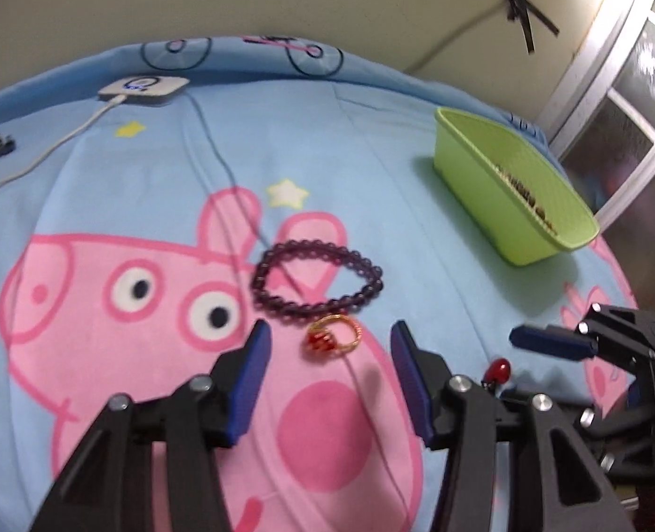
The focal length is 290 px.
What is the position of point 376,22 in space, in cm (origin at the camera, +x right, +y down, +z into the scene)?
(5.9, -29.9, 26.1)

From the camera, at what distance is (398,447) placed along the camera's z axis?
0.109m

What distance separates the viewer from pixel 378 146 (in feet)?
0.803

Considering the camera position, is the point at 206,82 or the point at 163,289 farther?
the point at 206,82

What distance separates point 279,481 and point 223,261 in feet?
0.345

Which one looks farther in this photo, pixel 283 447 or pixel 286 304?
pixel 286 304

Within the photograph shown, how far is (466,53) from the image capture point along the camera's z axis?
0.316m

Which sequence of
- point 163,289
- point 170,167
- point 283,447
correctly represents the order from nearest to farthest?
point 283,447
point 163,289
point 170,167

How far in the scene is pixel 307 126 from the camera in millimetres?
231

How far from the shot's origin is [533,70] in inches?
13.76

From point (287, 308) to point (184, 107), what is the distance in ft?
0.692

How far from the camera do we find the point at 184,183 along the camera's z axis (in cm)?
16.0

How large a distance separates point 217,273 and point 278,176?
0.270 feet

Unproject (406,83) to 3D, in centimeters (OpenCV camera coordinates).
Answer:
(10.0, -23.1, 30.5)

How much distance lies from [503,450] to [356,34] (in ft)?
1.385

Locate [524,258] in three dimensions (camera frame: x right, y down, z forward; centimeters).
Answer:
(15.2, -0.5, 18.7)

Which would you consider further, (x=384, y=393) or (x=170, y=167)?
(x=170, y=167)

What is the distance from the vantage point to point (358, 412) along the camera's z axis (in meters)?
0.115

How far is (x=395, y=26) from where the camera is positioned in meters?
0.269

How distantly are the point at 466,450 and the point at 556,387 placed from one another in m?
0.168

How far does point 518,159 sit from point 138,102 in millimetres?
421

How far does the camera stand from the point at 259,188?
17.3 centimetres

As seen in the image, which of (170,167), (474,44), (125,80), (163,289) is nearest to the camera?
(163,289)
